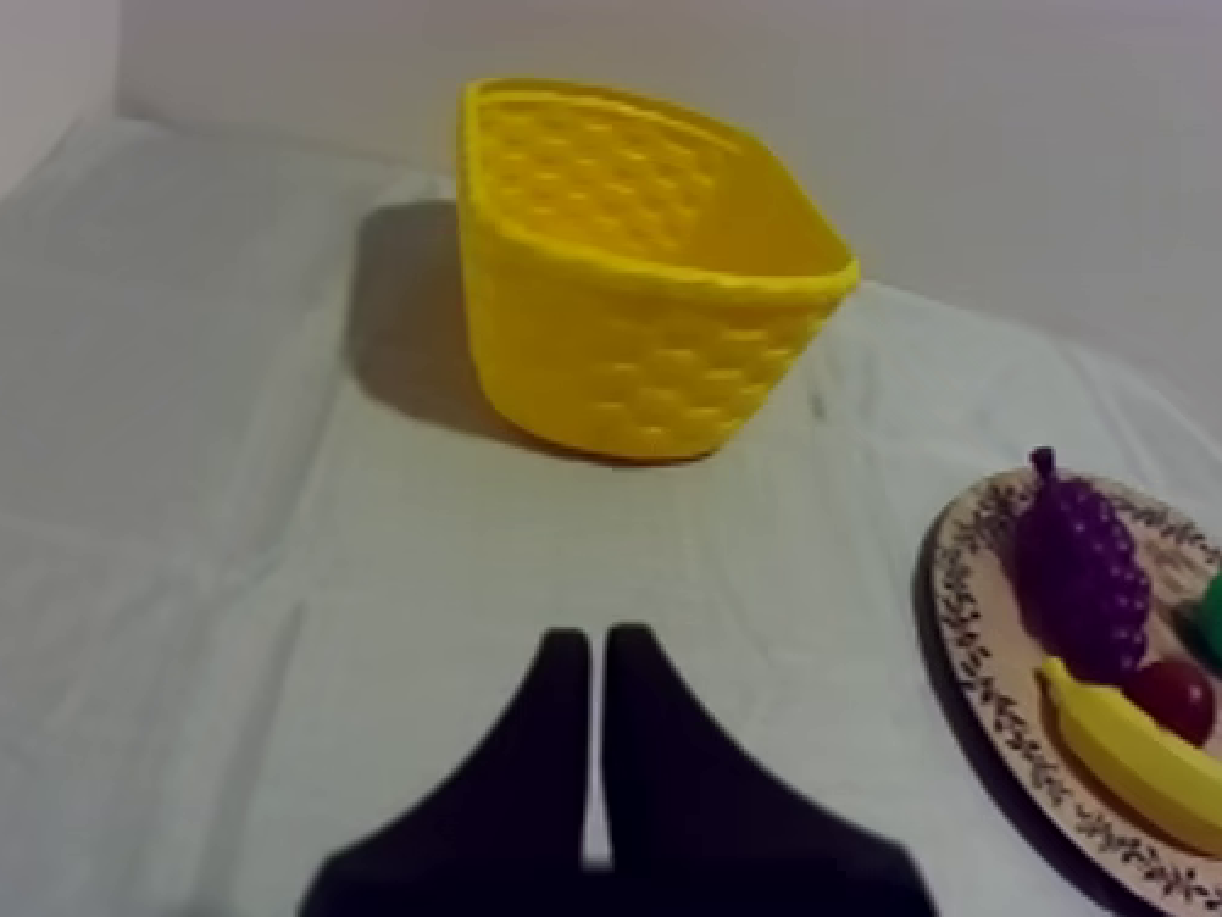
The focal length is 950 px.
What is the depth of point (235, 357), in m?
0.450
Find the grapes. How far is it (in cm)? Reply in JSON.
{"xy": [1084, 564], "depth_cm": 41.5}
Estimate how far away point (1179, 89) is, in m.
0.592
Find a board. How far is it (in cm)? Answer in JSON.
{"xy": [971, 640], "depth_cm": 40.6}
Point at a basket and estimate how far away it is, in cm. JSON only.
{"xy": [640, 271], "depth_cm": 37.5}
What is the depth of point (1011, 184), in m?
0.653
